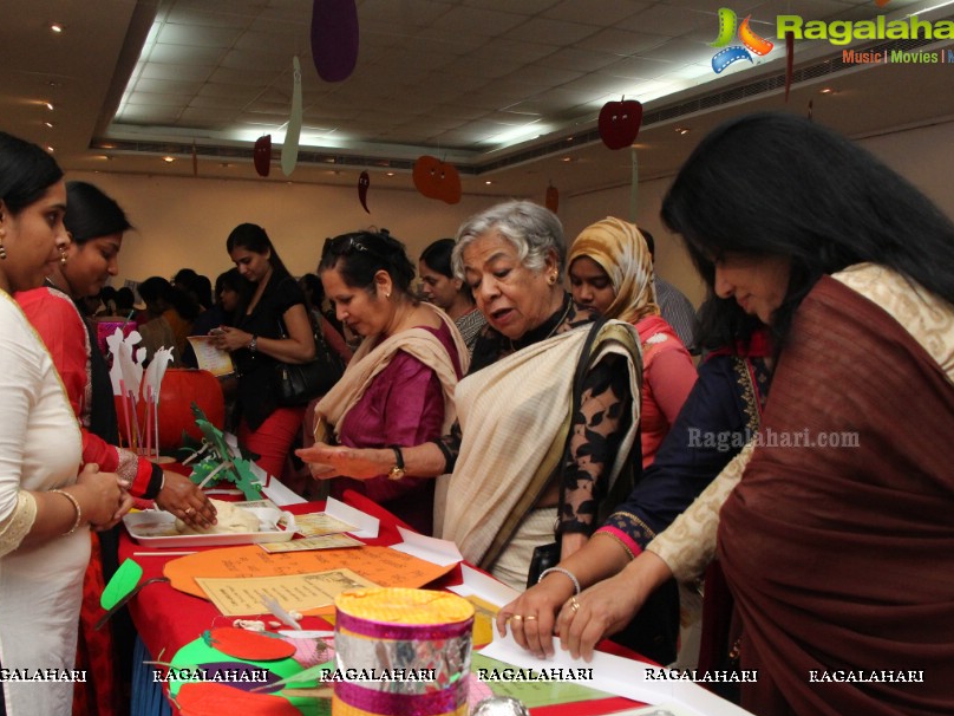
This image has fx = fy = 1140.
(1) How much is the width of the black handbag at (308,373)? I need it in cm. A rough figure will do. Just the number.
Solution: 26
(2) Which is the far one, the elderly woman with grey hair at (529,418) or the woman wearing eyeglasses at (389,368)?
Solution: woman wearing eyeglasses
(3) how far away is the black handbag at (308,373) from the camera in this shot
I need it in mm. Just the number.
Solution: 3772
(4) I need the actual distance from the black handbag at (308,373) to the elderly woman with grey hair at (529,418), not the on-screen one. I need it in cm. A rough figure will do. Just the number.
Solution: 180
